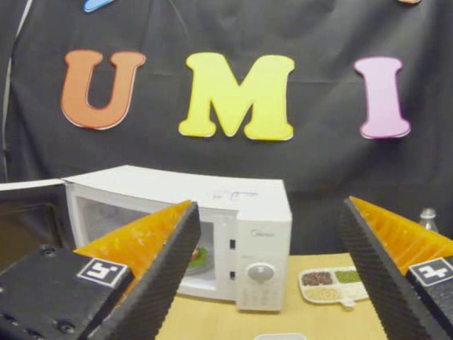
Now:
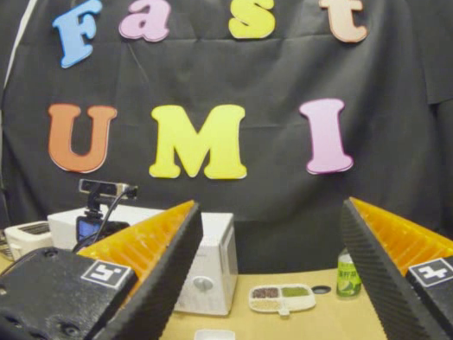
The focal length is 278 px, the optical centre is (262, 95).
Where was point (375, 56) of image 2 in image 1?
[432, 20]
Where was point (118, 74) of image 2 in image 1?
[149, 18]
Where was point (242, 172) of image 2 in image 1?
[288, 133]
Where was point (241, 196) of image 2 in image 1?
[285, 161]
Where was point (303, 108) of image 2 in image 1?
[358, 65]
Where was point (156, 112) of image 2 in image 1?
[191, 59]
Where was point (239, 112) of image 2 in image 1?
[287, 63]
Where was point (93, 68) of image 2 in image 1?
[121, 12]
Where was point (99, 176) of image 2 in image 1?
[118, 133]
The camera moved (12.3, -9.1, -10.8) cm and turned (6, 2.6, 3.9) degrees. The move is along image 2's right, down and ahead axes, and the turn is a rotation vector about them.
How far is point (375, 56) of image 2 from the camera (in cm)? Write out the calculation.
In image 1: (432, 20)
Lens distortion: too large to triangulate
Depth by eye ≈ 102.0 cm
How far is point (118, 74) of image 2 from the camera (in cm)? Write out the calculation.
In image 1: (149, 18)
Lens distortion: too large to triangulate
Depth by eye ≈ 101.6 cm
